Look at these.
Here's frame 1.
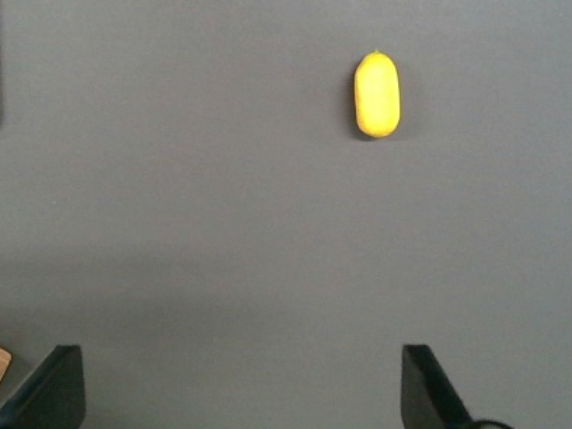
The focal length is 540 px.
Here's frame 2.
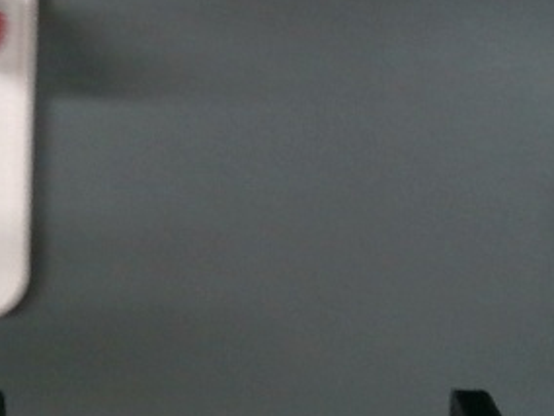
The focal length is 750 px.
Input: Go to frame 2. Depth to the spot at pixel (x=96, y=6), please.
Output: About 459 millimetres
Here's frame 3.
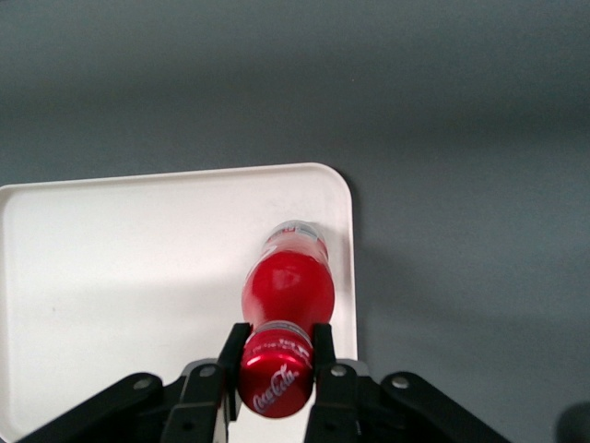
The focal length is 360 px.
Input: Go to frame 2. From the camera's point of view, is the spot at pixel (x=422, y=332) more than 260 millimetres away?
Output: Yes
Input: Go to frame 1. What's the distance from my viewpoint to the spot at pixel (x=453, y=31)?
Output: About 565 millimetres
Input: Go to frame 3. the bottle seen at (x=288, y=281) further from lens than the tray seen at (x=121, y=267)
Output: No
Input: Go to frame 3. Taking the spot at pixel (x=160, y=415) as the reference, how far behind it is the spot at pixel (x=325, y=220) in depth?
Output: About 223 millimetres
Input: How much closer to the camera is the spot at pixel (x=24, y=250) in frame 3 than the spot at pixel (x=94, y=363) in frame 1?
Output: 292 millimetres
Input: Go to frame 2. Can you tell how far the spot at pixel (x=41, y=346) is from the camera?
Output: About 500 millimetres
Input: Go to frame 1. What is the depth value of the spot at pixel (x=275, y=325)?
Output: About 642 millimetres
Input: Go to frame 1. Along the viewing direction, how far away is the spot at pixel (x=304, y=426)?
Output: About 675 millimetres
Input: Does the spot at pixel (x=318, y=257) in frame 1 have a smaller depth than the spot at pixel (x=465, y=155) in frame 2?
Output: No
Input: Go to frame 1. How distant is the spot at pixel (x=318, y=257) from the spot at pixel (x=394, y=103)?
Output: About 194 millimetres
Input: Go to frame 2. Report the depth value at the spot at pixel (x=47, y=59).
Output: About 465 millimetres
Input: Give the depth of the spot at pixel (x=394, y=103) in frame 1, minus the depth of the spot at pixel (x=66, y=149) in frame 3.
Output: 191 millimetres
